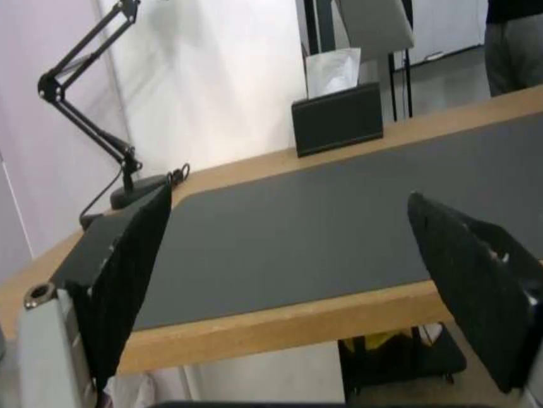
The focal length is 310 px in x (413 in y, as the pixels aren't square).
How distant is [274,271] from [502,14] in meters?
1.241

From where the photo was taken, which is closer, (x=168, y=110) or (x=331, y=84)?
(x=331, y=84)

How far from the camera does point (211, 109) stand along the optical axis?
866 mm

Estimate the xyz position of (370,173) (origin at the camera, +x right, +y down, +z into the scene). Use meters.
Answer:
(0.158, -0.037, 0.497)

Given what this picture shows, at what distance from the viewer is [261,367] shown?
1045 millimetres

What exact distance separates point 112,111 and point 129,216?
89.1cm

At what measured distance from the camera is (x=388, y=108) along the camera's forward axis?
267.4 centimetres

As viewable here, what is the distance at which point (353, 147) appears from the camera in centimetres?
67.3

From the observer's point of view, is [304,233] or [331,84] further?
[331,84]

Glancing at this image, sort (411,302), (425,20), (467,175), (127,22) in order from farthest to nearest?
(425,20)
(127,22)
(467,175)
(411,302)

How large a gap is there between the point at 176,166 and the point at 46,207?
441 millimetres

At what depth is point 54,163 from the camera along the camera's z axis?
91.8 centimetres

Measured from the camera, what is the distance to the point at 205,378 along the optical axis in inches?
42.29

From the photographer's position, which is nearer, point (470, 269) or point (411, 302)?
point (470, 269)

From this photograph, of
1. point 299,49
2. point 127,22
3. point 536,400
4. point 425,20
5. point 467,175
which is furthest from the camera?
point 425,20

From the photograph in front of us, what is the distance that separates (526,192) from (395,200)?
127 mm

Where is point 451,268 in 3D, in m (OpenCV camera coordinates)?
(0.059, 0.016, 0.101)

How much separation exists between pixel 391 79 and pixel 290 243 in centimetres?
250.5

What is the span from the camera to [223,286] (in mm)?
313

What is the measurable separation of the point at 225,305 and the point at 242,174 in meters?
0.451

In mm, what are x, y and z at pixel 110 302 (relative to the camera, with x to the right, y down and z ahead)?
(-44, 20, 83)

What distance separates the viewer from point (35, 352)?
0.062m

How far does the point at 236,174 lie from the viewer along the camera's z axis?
72.1 cm
